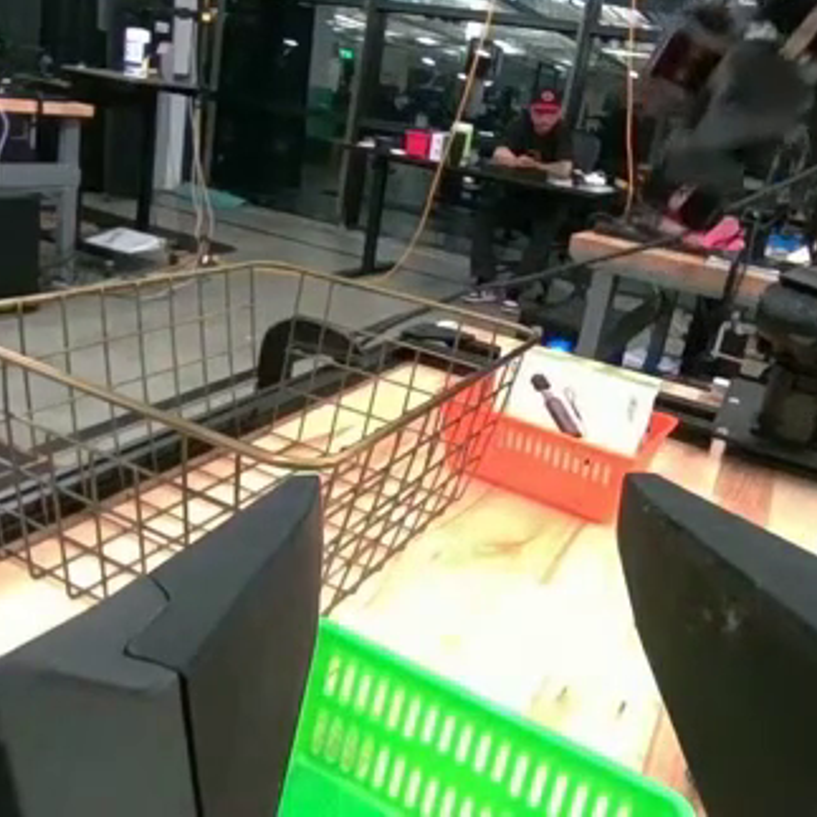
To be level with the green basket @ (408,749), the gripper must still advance 13 centimeters.
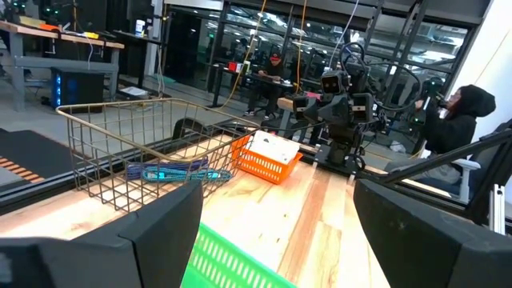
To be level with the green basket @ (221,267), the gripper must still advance 12 centimeters.
